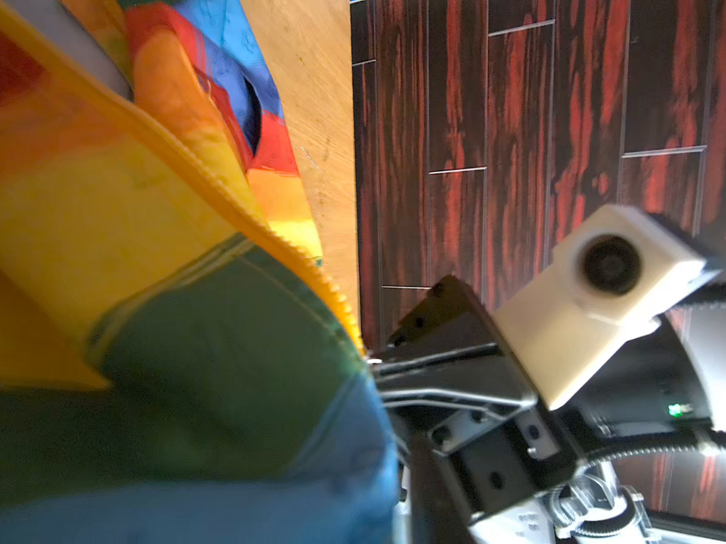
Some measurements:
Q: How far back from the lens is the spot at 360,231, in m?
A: 0.694
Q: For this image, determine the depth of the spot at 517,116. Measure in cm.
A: 56.1
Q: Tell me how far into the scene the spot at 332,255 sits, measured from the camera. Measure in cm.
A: 54.0
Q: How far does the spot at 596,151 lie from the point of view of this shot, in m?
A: 0.523
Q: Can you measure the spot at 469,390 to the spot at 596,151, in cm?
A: 60.5
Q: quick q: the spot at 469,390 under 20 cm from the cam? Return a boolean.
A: True
